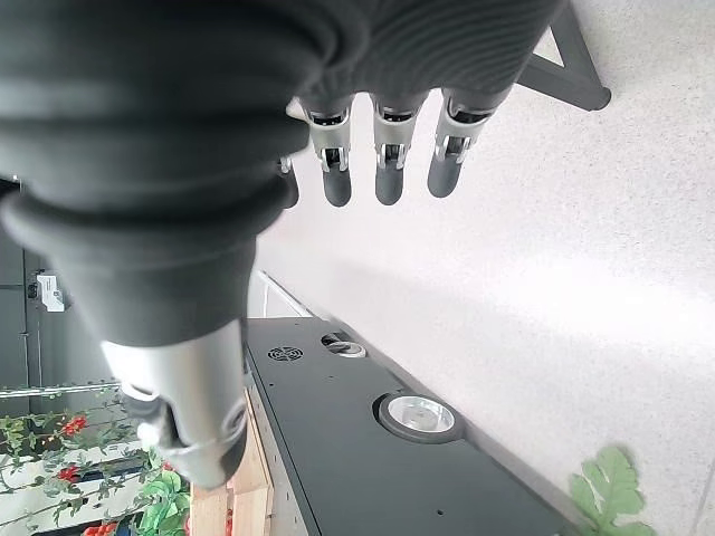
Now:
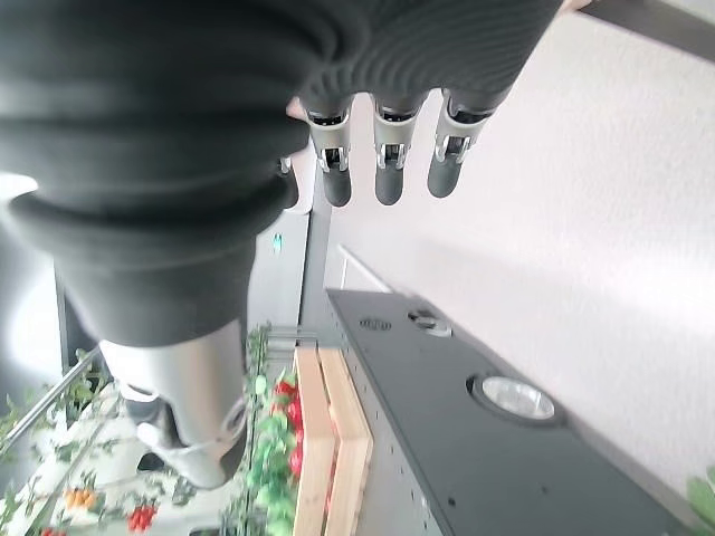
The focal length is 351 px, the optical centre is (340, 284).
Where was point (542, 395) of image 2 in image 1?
[444, 409]
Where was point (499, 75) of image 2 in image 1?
on the gripper
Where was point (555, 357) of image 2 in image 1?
[451, 369]
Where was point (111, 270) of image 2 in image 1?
on the gripper
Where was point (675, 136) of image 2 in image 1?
[522, 158]
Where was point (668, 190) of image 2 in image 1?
[521, 206]
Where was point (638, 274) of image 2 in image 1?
[506, 284]
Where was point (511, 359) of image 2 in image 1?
[416, 374]
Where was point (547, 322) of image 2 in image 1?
[442, 335]
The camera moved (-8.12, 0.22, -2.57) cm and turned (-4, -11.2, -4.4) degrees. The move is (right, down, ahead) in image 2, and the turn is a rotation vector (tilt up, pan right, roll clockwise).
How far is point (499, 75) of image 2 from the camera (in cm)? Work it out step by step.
In image 1: it moves with the camera, so can't triangulate
Estimated depth ≈ 8.7 cm
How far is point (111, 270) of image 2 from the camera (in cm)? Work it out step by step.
In image 1: it moves with the camera, so can't triangulate
Estimated depth ≈ 5.3 cm
